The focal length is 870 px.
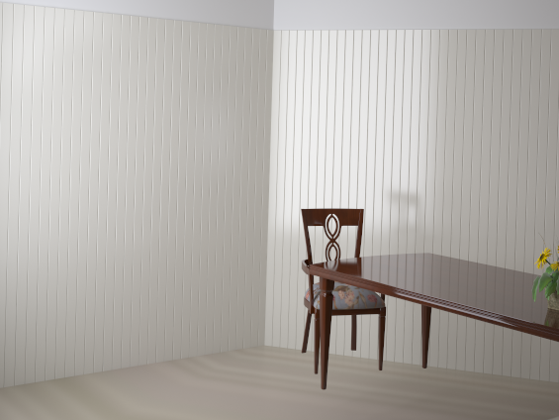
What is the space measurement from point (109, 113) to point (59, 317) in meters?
1.11

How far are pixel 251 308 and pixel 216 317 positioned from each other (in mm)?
250

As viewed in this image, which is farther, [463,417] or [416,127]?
[416,127]

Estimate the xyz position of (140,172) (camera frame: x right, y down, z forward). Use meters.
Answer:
(-0.77, -0.21, 4.96)

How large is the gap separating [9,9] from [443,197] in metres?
2.55

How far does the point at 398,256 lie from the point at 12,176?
200cm

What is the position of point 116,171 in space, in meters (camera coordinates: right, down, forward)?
(-0.89, -0.21, 4.88)

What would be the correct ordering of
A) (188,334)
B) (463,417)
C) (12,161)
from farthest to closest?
(188,334) → (12,161) → (463,417)

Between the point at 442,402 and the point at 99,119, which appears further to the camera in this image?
the point at 99,119

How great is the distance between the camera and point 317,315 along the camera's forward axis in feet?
13.8

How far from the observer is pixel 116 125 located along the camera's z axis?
4.85m

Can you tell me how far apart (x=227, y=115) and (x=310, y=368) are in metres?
1.55

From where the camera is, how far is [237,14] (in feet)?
17.1

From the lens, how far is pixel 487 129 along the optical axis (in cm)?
486

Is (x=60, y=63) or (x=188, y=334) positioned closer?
(x=60, y=63)

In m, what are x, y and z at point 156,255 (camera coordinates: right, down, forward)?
(-0.69, 0.25, 5.07)

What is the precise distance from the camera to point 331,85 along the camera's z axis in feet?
17.1

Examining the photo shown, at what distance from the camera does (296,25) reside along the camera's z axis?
529 cm

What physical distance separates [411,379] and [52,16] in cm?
273

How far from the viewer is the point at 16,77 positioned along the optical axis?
452 centimetres

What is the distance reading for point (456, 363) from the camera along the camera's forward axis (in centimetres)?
506

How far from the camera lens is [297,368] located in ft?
16.6

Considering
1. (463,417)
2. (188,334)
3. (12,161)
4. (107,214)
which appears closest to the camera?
(463,417)
